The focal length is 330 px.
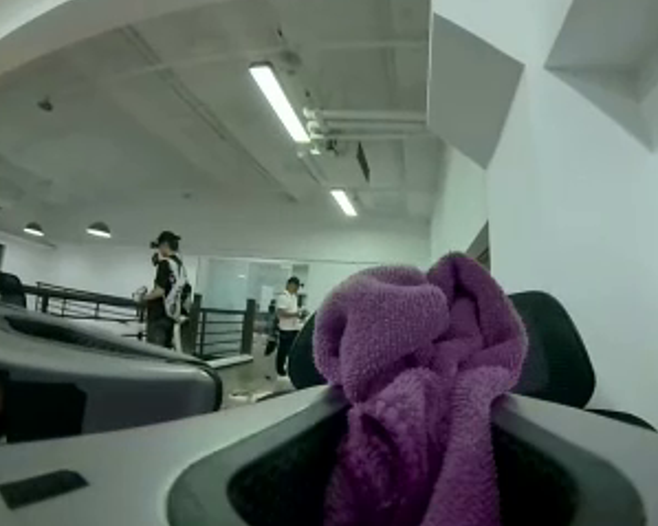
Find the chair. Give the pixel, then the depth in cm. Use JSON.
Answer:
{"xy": [557, 344], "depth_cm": 29.9}

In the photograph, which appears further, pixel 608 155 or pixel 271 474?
pixel 608 155

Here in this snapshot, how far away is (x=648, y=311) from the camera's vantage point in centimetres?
30.8

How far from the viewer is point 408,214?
503.3cm

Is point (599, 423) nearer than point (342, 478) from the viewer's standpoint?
Yes

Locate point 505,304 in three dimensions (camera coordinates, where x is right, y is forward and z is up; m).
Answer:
(0.057, 0.098, -0.015)

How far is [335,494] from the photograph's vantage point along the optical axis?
0.093 meters

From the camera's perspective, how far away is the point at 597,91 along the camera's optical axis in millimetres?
369

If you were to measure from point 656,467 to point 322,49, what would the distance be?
3.016 meters

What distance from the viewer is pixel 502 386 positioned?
0.091 m

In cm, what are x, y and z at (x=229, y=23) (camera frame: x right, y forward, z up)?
(-88.6, 234.4, 187.9)

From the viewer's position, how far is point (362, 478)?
90 mm

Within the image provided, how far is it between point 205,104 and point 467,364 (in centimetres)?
407.2

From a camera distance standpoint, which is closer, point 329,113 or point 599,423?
point 599,423

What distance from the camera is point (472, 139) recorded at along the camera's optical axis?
28.66 inches

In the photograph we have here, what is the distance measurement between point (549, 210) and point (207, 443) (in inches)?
17.65

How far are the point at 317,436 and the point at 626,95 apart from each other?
618 millimetres

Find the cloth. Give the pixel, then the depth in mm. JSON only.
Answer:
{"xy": [410, 428], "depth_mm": 85}

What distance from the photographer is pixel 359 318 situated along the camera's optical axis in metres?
0.101
